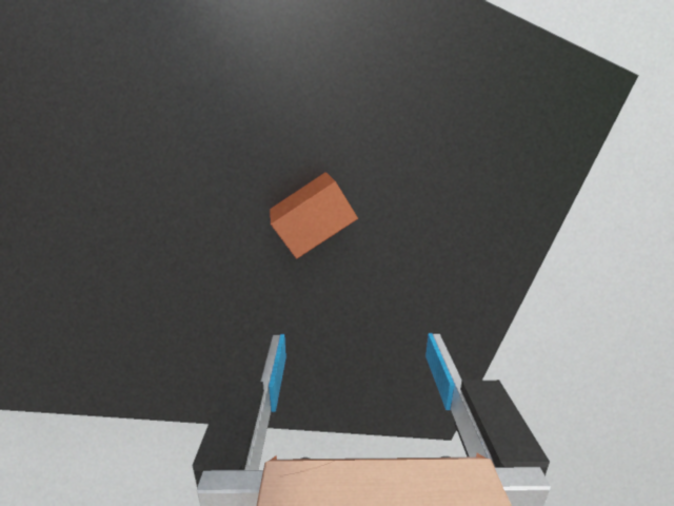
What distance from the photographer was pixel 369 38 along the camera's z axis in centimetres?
31.1

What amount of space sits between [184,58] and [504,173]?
33.2cm

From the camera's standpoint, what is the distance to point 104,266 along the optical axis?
0.340 metres

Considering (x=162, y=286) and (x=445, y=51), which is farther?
(x=162, y=286)

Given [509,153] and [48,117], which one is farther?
[509,153]

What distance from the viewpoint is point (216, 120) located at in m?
0.312

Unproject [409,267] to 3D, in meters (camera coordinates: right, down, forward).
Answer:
(0.083, 0.016, 0.404)

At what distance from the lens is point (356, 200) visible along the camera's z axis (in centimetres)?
36.3

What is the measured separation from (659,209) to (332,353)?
1.434 metres

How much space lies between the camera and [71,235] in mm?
324

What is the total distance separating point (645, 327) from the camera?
1.453m

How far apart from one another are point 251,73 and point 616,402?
2.050 m

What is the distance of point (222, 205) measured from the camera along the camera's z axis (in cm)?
34.0

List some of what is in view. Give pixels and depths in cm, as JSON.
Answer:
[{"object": "box", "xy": [312, 215], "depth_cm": 30.5}]

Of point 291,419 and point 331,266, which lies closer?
point 331,266

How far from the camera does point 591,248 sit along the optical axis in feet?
4.095

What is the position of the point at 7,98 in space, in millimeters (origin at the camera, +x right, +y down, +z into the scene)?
(-261, -122, 279)

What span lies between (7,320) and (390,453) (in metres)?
1.441
